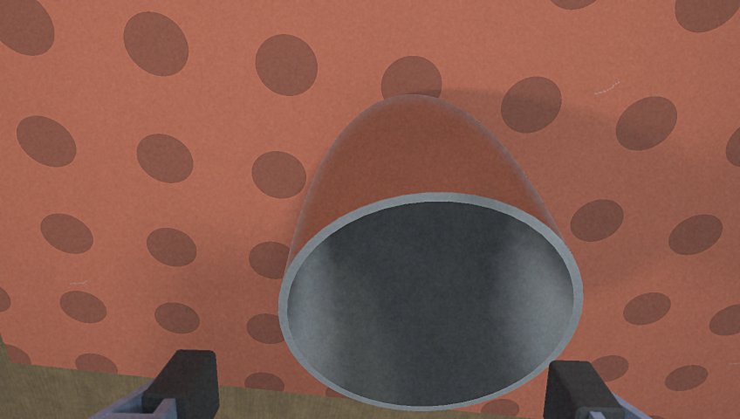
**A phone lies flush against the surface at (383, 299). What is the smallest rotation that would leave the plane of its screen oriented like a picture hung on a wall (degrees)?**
6

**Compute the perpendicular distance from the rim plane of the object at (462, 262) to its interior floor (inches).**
4.0

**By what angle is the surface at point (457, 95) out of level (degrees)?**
0

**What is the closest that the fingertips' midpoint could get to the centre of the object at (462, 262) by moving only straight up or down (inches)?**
0.9

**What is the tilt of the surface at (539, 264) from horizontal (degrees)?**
88

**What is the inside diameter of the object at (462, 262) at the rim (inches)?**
3.1

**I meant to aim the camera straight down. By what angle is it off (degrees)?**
34

